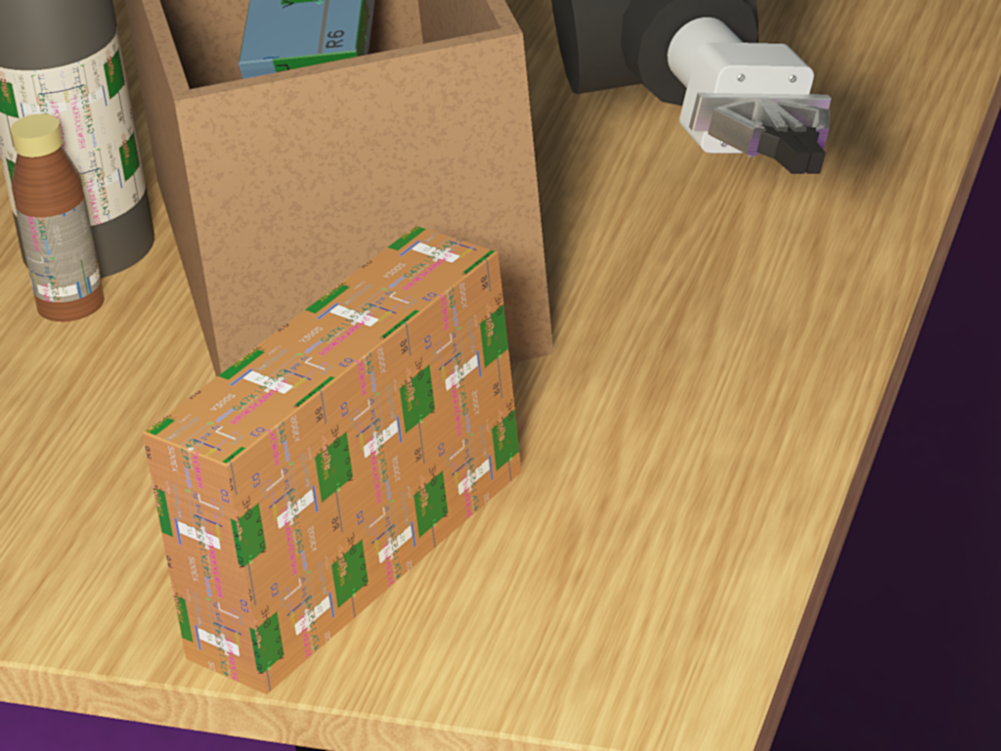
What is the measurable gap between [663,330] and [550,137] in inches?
9.94

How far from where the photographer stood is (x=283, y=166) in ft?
5.695

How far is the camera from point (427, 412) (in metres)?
1.657

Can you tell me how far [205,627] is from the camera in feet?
5.290

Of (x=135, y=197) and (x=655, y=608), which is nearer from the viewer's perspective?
(x=655, y=608)

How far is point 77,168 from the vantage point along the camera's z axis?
192.1 centimetres

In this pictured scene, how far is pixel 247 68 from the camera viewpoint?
1.889m

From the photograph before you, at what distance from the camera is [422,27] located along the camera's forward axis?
2031mm

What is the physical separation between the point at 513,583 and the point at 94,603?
23.3 centimetres

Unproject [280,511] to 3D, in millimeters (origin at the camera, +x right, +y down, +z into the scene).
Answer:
(-114, 70, 1573)

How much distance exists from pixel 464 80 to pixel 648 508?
26.4 cm

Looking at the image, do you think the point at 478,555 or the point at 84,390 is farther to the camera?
the point at 84,390

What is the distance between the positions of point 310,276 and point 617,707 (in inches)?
13.78

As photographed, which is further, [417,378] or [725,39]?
[725,39]

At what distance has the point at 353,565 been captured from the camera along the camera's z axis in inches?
64.61

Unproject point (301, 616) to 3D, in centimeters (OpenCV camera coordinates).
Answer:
(-10.5, 12.7, 161.5)

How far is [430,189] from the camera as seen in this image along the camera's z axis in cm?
176.7
